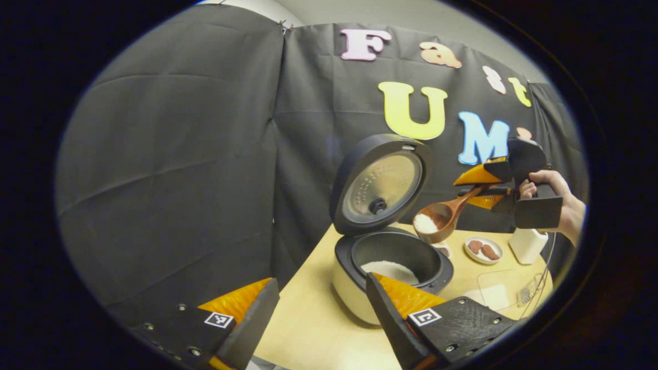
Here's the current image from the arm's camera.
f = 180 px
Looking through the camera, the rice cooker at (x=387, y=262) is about 46.7 cm away.
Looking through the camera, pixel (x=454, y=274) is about 43.7 cm away.
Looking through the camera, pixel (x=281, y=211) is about 98.4 cm away.
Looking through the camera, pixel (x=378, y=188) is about 40.1 cm away.
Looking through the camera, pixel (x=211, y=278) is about 54.6 cm away.
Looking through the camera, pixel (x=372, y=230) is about 45.8 cm away.
